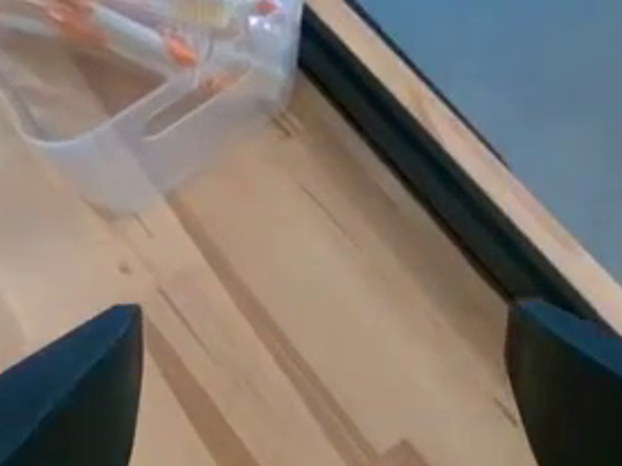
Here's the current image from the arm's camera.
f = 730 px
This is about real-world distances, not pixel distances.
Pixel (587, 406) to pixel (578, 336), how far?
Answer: 10mm.
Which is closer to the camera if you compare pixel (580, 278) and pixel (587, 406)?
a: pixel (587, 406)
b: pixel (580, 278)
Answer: a
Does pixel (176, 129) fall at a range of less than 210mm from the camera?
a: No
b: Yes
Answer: a
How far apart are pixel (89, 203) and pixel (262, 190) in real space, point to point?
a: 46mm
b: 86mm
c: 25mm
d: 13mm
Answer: b
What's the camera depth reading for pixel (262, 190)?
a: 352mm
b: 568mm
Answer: a
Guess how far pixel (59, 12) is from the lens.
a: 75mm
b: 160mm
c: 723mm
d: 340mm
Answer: d
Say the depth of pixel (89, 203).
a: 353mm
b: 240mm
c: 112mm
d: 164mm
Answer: a
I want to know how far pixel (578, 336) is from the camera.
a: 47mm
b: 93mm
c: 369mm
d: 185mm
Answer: b
